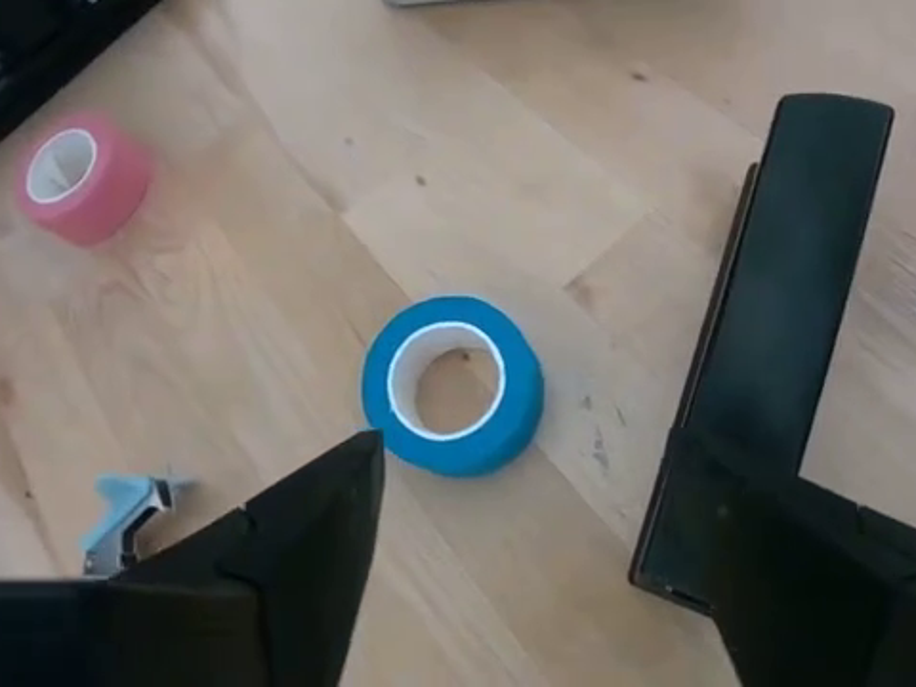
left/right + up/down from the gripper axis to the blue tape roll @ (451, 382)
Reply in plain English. Aligning the claw with the blue tape roll @ (451, 382) in the gripper frame takes 15 mm left and 40 mm down.
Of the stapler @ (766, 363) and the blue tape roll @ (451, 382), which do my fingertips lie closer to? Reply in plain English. Out of the stapler @ (766, 363) and the blue tape roll @ (451, 382), the TCP is closer to the stapler.
